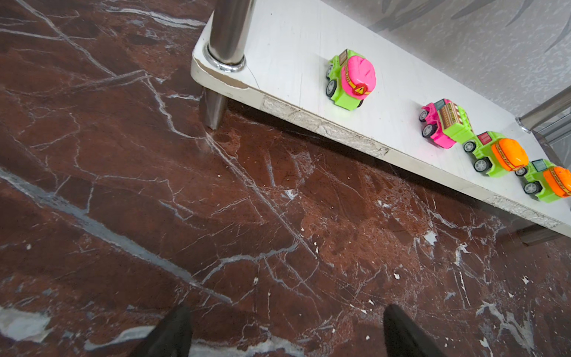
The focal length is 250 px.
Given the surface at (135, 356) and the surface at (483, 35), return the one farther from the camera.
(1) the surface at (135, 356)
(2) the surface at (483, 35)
(2) the surface at (483, 35)
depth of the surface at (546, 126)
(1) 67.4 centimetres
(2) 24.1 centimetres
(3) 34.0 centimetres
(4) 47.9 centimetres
(1) 67.4 centimetres
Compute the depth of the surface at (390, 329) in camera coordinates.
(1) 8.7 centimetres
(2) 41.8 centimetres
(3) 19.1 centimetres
(1) 8.7 centimetres
